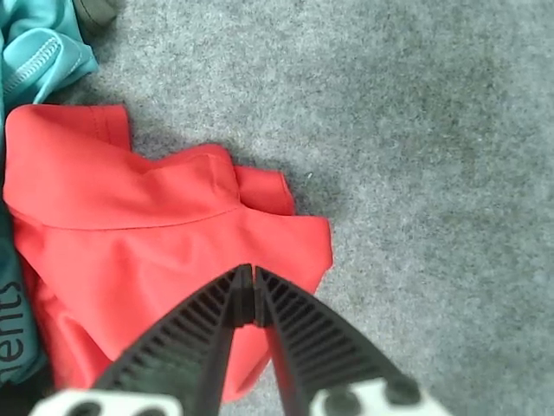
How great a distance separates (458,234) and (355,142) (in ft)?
0.254

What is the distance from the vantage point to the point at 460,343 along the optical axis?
0.235 meters

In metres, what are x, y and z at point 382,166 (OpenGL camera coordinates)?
(0.059, 0.019, -0.203)

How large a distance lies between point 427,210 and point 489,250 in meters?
0.043

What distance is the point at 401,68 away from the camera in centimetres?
18.7

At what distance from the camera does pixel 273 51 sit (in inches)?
7.32

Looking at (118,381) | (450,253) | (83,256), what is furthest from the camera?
(450,253)

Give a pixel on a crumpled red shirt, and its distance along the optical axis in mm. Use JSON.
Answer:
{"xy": [148, 251], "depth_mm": 160}

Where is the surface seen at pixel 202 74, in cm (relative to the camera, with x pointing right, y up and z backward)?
(-3.2, 6.3, -19.0)

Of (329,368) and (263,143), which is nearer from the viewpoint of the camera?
(329,368)

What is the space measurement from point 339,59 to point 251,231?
9.2 cm

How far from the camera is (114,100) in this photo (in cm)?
19.4

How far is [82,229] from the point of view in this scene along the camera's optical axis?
156 millimetres

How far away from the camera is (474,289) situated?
0.735 feet

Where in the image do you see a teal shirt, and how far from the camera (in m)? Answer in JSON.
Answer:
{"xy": [39, 44], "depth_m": 0.156}

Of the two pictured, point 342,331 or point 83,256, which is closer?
point 342,331

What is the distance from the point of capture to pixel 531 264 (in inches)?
8.60

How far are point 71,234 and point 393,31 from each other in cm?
16.6

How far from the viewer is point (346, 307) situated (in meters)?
0.230
